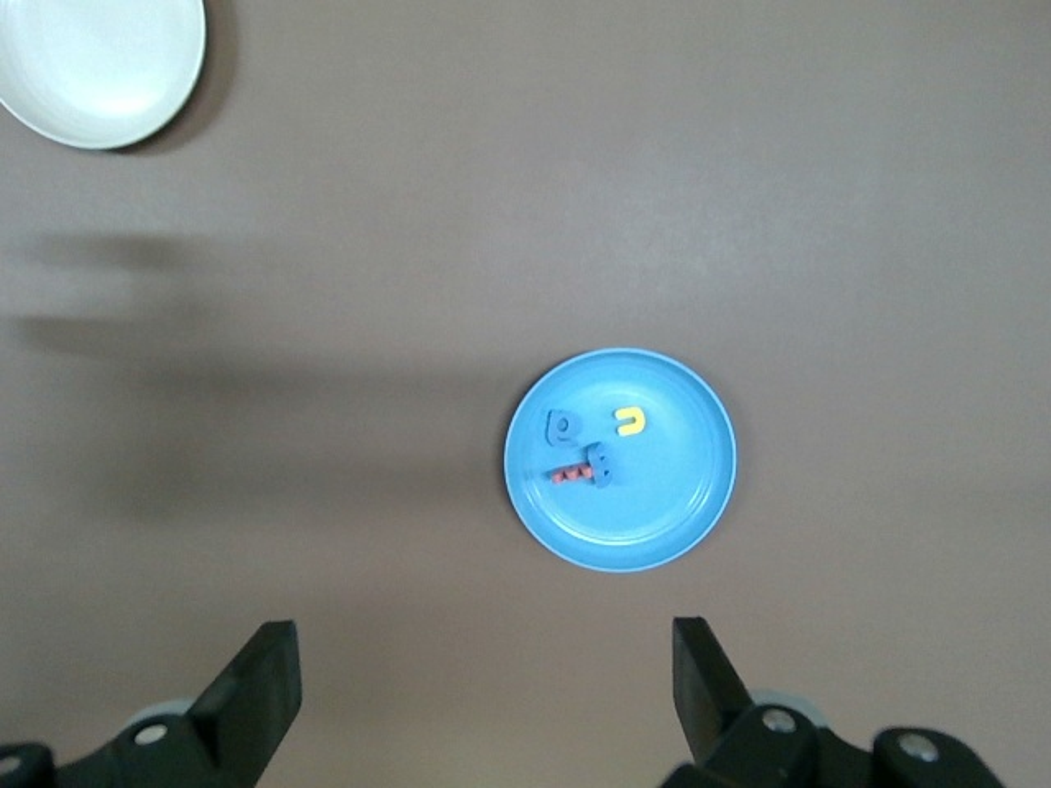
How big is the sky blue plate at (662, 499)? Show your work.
True size ≈ 19.7 cm
Edge pixels: (504, 459), (734, 459)
Apparent size = 734 - 504 = 230 px
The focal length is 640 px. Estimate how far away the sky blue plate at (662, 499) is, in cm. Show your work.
Depth = focal length · true size / apparent size = 640 · 19.7 / 230 = 54.8 cm
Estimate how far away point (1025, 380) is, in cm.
54.2
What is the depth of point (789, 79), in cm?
51.4
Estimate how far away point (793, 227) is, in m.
0.531
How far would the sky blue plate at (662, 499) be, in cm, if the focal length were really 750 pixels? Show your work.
Depth = focal length · true size / apparent size = 750 · 19.7 / 230 = 64.2 cm
